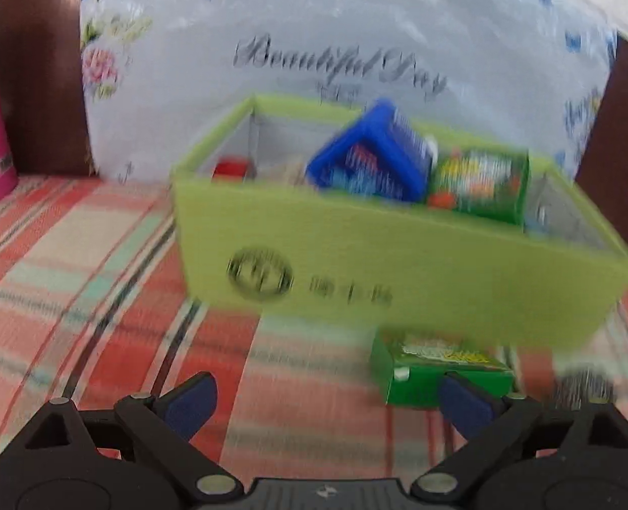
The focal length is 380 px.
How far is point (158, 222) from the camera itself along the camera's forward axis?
289 mm

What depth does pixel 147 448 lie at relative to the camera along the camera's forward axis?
67mm

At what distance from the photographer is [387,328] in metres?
0.218

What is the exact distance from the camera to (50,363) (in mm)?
173

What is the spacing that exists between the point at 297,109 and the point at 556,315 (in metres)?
0.249

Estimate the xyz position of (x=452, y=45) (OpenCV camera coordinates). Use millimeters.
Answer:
(109, -171, 253)

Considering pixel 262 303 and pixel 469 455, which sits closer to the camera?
pixel 469 455

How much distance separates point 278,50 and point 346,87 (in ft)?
0.210

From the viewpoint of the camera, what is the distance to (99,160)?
34.0 cm

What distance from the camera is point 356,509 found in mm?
51

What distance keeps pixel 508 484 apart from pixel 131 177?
1.295 feet

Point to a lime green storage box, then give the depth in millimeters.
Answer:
(382,266), 189 millimeters

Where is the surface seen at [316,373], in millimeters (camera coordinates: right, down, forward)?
(1, 65, 197)

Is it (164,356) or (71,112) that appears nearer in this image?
(164,356)

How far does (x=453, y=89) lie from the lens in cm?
27.5

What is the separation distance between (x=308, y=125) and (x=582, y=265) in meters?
0.232

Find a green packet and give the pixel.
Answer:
(482, 185)

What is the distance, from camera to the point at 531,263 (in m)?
0.174

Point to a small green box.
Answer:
(432, 367)

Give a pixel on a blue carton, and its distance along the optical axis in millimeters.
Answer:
[377,155], 195 millimeters

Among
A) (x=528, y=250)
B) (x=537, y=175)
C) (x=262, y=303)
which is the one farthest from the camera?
(x=537, y=175)
